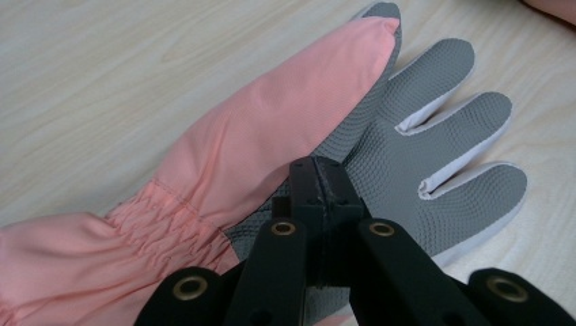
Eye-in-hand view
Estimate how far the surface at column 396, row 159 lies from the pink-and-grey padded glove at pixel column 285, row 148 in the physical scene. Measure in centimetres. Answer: About 4.1 centimetres
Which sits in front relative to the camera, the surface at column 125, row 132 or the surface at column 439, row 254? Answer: The surface at column 439, row 254
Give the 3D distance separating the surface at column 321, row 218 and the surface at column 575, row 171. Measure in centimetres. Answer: About 16.4 centimetres
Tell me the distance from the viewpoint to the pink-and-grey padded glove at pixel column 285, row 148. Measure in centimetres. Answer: About 11.7 centimetres
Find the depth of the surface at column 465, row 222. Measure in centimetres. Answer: About 11.6 centimetres
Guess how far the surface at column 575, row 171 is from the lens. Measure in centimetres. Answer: About 15.6 centimetres
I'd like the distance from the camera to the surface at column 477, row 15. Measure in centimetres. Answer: About 19.2 centimetres
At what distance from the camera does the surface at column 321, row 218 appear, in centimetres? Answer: About 7.9 centimetres
